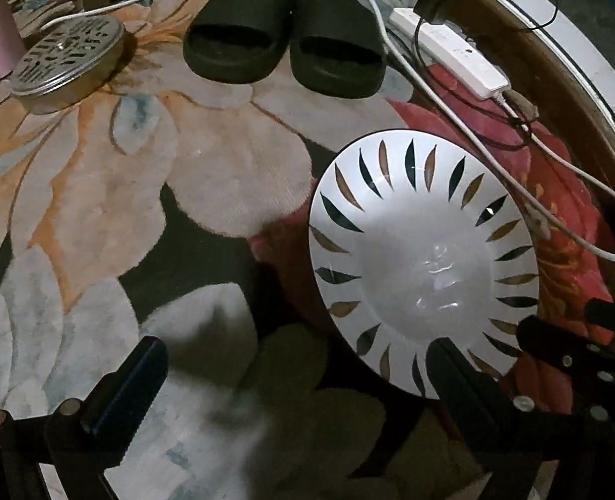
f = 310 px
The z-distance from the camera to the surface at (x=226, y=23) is 22.2 cm.
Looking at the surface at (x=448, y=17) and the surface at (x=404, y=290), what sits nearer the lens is the surface at (x=404, y=290).
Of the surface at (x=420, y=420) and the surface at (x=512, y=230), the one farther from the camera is the surface at (x=512, y=230).
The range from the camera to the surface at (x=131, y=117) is 21.7 cm.
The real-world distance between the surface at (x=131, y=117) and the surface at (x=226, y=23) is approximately 12.2 cm.
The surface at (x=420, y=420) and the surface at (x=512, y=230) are 17.6 cm apart.
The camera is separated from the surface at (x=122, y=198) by 19.3 cm.
